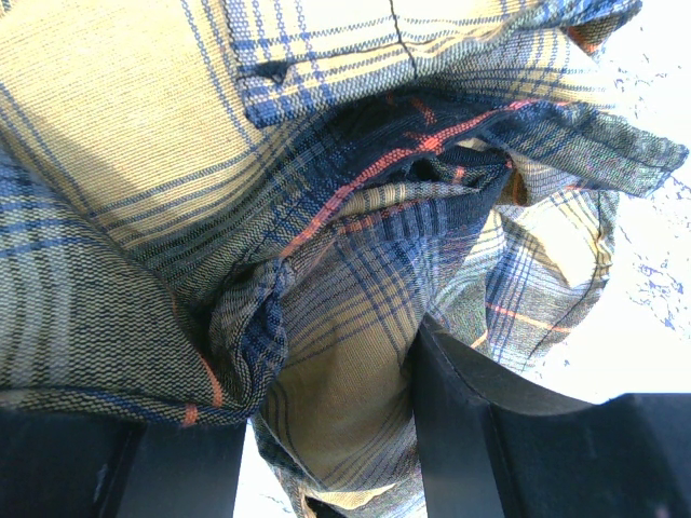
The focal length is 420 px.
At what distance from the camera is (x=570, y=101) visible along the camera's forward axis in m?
0.09

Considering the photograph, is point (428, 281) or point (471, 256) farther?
point (471, 256)

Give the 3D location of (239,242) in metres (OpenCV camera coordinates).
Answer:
(-0.022, -0.004, 0.085)

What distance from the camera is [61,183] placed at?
0.233 ft

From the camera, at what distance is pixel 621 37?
0.17 meters

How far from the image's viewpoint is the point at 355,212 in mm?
94

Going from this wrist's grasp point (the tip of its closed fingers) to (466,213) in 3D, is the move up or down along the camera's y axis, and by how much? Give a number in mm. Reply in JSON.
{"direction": "up", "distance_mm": 32}

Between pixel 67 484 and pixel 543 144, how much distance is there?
10.5 cm

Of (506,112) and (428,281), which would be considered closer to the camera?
(506,112)

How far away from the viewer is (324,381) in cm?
10.4

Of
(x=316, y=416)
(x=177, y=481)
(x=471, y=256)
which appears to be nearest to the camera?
(x=177, y=481)

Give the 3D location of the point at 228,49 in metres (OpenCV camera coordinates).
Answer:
(-0.018, -0.033, 0.064)

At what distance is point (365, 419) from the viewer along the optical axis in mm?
108

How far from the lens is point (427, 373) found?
0.284 feet

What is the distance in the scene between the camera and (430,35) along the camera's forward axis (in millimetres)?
70

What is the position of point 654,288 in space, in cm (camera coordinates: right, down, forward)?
(15.2, 1.2, 20.7)

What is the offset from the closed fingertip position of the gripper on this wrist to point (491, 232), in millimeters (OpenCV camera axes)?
(61, -31, 12)

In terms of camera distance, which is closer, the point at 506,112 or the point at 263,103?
the point at 263,103

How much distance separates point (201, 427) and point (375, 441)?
60mm

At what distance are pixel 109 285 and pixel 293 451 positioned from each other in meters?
0.07

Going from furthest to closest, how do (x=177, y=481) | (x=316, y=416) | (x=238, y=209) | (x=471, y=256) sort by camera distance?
1. (x=471, y=256)
2. (x=316, y=416)
3. (x=238, y=209)
4. (x=177, y=481)

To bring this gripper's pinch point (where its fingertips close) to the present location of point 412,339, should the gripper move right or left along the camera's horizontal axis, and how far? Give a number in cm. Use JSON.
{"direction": "right", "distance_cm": 2.3}

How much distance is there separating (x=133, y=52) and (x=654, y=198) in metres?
0.22

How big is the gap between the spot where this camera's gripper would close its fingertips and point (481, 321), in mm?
66

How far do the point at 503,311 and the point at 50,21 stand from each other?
173 millimetres

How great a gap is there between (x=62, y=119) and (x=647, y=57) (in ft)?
0.69

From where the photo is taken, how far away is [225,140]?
73 mm
